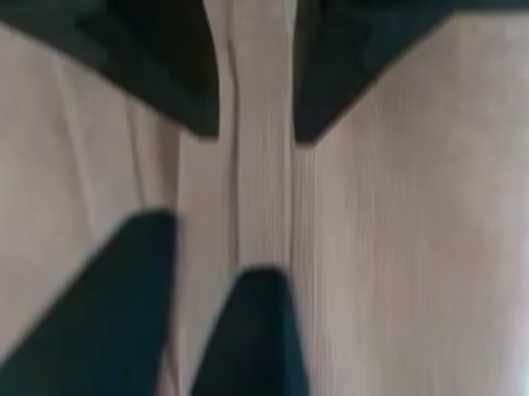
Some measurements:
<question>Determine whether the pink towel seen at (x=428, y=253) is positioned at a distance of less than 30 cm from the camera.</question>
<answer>yes</answer>
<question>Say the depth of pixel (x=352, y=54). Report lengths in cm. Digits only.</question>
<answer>6.7</answer>
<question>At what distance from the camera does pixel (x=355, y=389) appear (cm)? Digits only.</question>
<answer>14.8</answer>
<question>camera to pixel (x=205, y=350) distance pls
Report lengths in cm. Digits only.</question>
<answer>9.7</answer>
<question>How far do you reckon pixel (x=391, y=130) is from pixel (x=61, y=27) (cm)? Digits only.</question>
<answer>9.0</answer>
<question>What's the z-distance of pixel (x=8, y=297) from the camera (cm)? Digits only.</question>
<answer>15.4</answer>
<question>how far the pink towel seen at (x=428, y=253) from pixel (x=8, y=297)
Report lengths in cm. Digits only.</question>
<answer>12.3</answer>
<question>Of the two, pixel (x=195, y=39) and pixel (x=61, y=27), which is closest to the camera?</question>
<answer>pixel (x=61, y=27)</answer>
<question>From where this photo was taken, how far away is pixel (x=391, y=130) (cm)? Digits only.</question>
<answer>13.2</answer>
